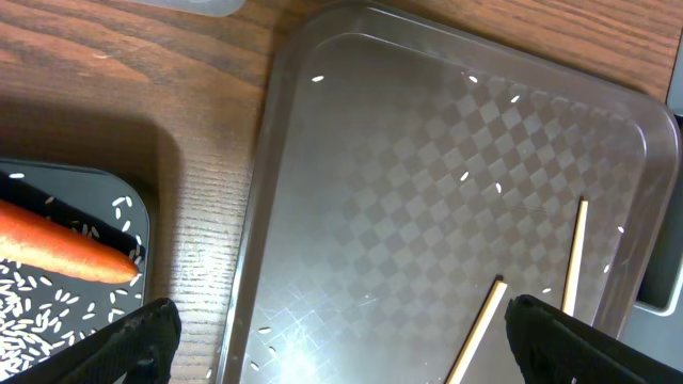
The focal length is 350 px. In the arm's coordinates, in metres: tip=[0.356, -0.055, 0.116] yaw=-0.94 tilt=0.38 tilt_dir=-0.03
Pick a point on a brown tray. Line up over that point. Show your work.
Brown tray: pixel (442, 139)
Going straight down, the gripper lands at: (295, 217)
Error right in the image: about 0.094 m
Error up in the image: about 0.048 m
Image right, in the arm's axes = (cos(yaw), sin(yaw)) = (cos(-0.94), sin(-0.94)) = (0.590, -0.808)
Image up, in the arm's axes = (-sin(yaw), cos(yaw)) = (0.808, 0.590)
Move = error right * image right + error up * image up = 0.094 * (0.590, -0.808) + 0.048 * (0.808, 0.590) = (0.094, -0.048) m
Goal = tip + move = (0.356, -0.055) + (0.094, -0.048) = (0.450, -0.103) m
Length of the move = sqrt(0.094^2 + (-0.048)^2) = 0.106 m
Lined up already (within 0.02 m)? 0.106 >= 0.02, so no
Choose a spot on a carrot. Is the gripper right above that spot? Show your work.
Carrot: pixel (38, 243)
Going straight down, the gripper lands at: (295, 217)
Error right in the image: about -0.127 m
Error up in the image: about -0.004 m
Image right, in the arm's axes = (cos(yaw), sin(yaw)) = (cos(-0.94), sin(-0.94)) = (0.590, -0.808)
Image up, in the arm's axes = (-sin(yaw), cos(yaw)) = (0.808, 0.590)
Move = error right * image right + error up * image up = -0.127 * (0.590, -0.808) + (-0.004) * (0.808, 0.590) = (-0.078, 0.100) m
Goal = tip + move = (0.356, -0.055) + (-0.078, 0.100) = (0.278, 0.045) m
Length of the move = sqrt((-0.078)^2 + 0.100^2) = 0.127 m
Lined up (within 0.02 m)? 0.127 >= 0.02, so no
